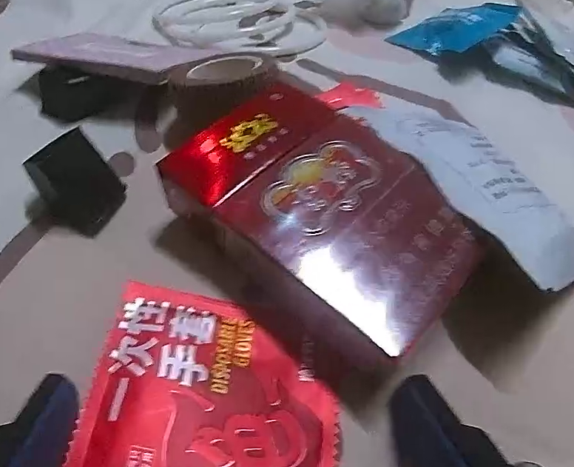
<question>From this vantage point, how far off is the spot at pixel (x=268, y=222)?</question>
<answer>Approx. 11.8 cm.</answer>
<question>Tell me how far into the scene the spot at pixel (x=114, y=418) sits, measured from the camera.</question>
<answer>Approx. 9.8 cm.</answer>
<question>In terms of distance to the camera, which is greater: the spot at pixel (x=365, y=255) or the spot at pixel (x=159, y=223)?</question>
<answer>The spot at pixel (x=159, y=223).</answer>
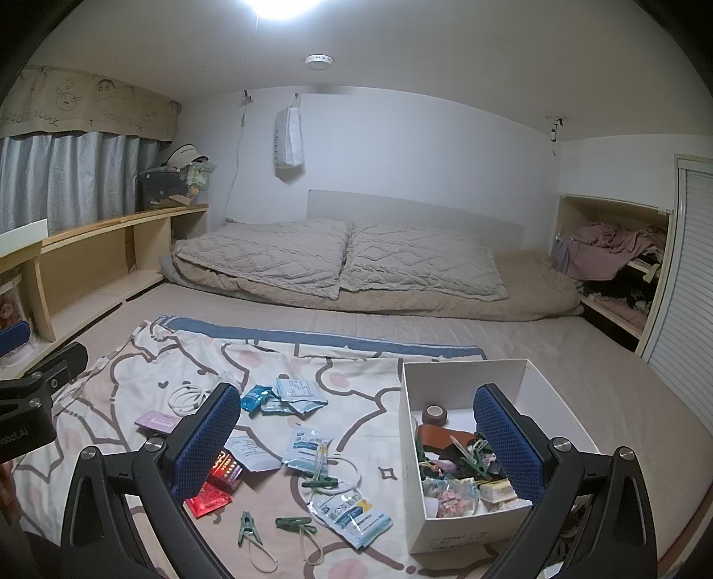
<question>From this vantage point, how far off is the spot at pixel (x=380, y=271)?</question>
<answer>Approx. 101.4 cm.</answer>
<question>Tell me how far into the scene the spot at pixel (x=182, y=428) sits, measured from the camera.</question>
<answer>Approx. 7.1 cm.</answer>
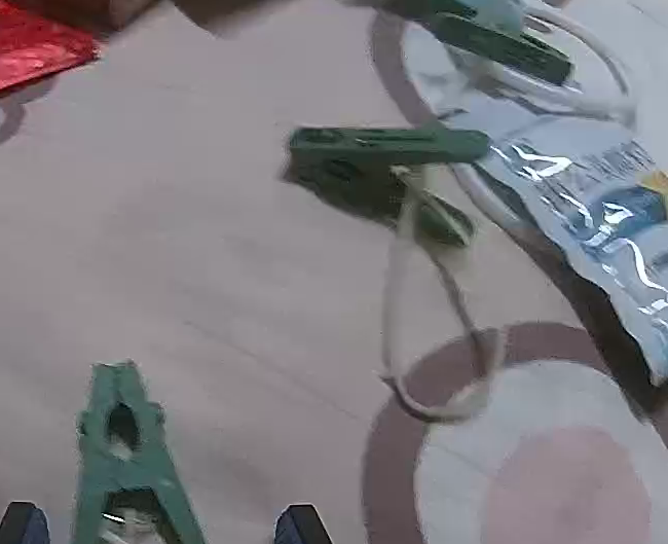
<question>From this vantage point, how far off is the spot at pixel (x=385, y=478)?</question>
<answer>Approx. 12.8 cm.</answer>
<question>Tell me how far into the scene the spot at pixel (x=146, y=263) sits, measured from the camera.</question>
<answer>Approx. 14.4 cm.</answer>
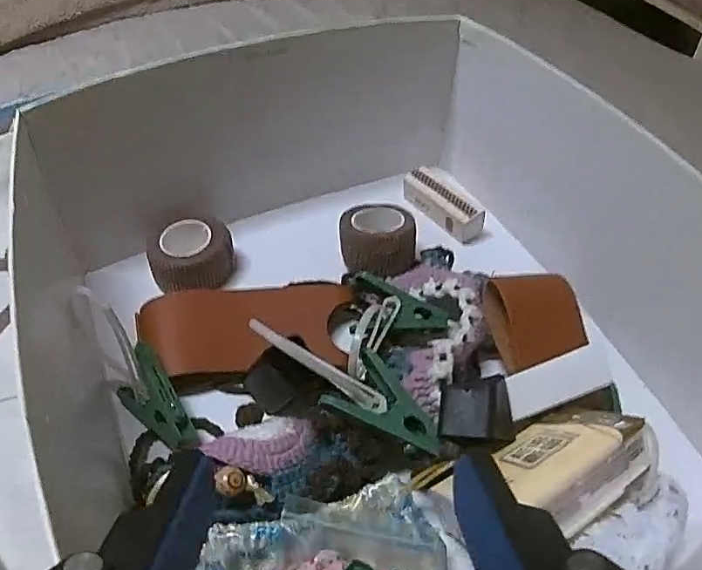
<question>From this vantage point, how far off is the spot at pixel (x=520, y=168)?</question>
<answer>Approx. 30.8 cm.</answer>
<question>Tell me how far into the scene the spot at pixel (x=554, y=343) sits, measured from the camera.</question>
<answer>Approx. 24.3 cm.</answer>
